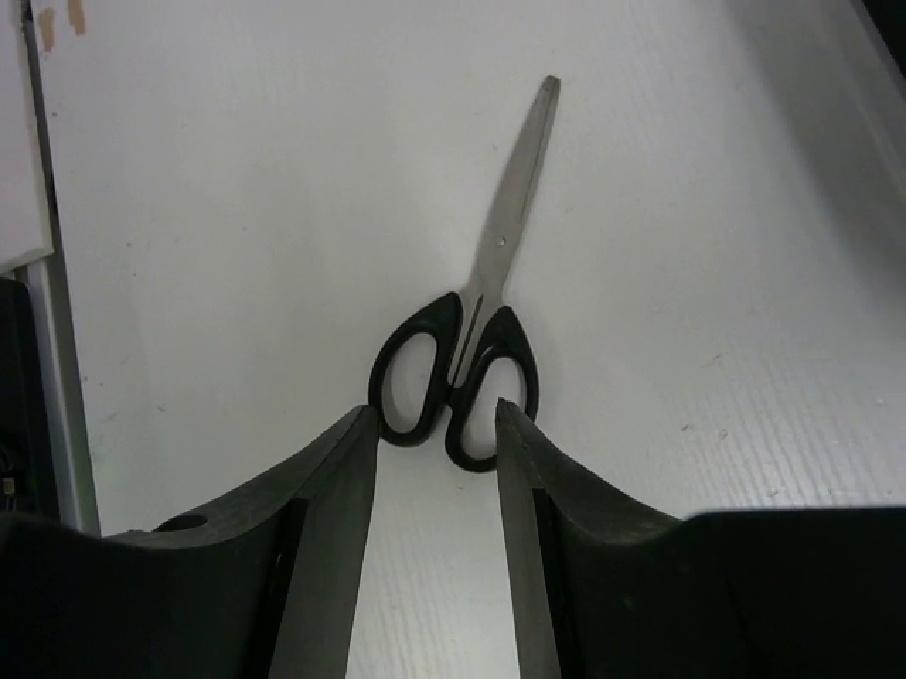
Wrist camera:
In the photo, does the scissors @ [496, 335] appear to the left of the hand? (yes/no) no
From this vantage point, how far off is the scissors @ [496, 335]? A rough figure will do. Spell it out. two hundred eight millimetres
